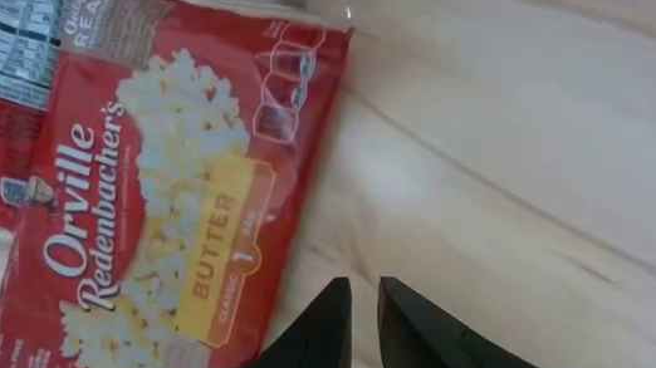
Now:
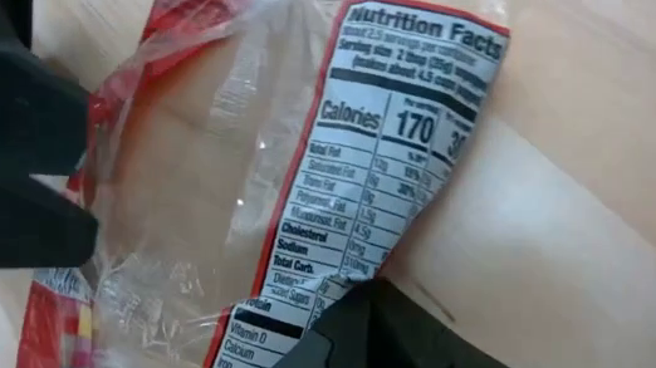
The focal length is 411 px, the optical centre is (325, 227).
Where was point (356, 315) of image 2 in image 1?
on the gripper
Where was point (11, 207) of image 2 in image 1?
out of view
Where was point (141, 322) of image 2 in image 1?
out of view
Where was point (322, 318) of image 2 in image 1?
on the gripper
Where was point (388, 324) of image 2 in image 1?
on the gripper
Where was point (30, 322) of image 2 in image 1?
out of view
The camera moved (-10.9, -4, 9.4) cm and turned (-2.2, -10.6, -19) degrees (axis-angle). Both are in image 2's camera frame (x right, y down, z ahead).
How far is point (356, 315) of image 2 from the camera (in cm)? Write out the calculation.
Match in image 1: it moves with the camera, so can't triangulate
Depth ≈ 8.1 cm
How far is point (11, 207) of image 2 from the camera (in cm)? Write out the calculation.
Match in image 1: out of view, so can't triangulate
Depth ≈ 9.3 cm
